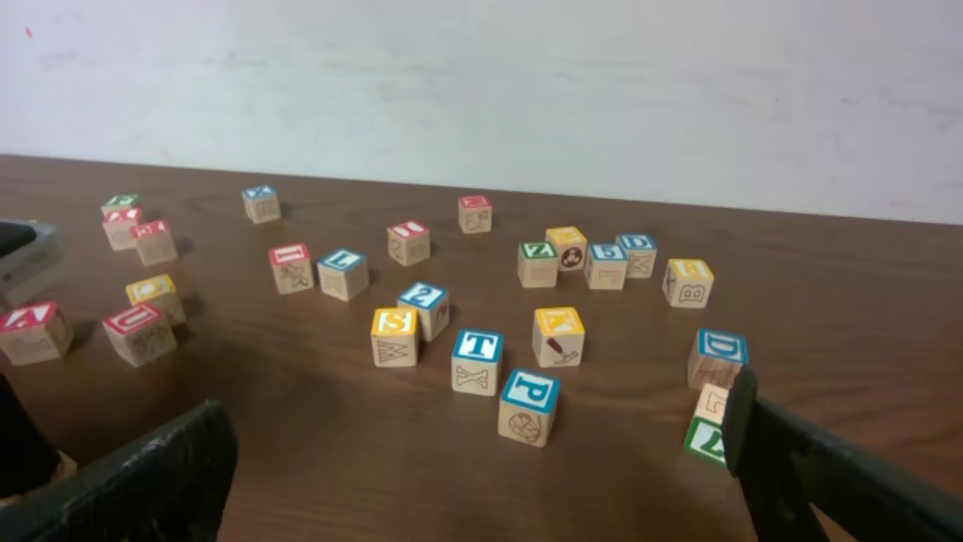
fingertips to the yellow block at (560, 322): 10.2 inches.
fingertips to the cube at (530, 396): 7.7 inches.
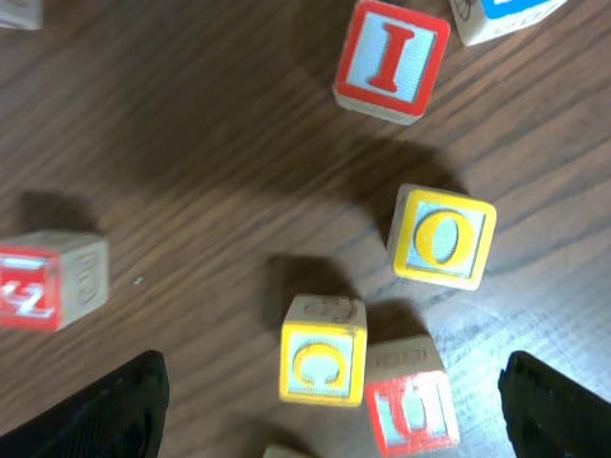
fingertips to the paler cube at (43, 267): 4.4 inches.
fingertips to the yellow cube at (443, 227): 2.5 inches.
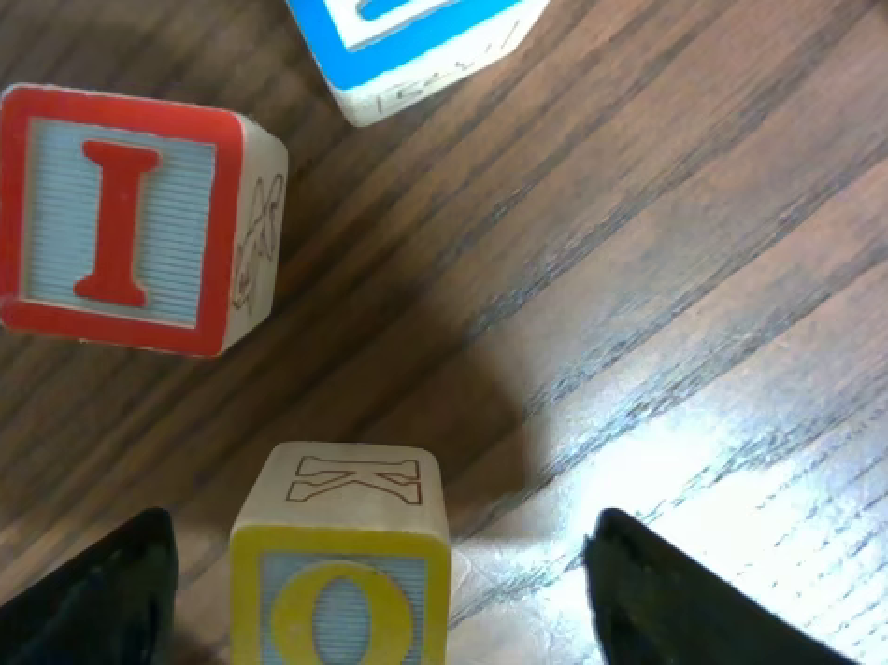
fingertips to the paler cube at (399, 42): 2.8 inches.
